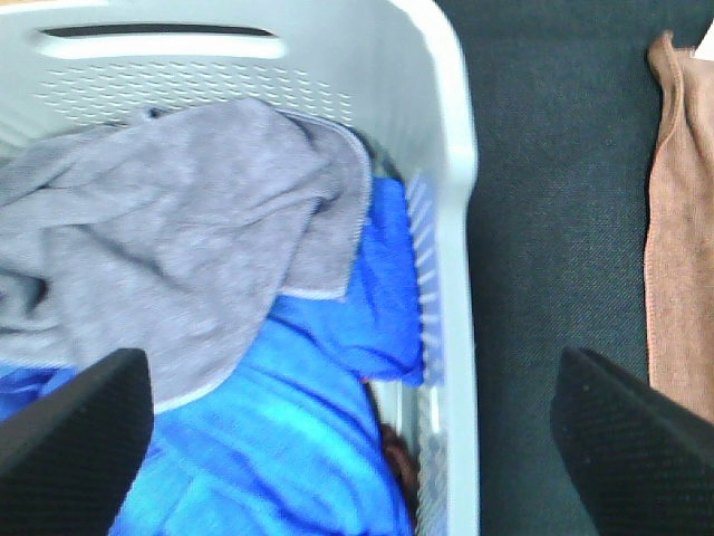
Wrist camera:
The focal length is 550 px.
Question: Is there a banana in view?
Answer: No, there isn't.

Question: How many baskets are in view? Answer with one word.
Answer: One

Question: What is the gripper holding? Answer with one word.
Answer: Nothing

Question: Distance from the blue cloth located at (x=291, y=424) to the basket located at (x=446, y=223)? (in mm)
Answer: 161

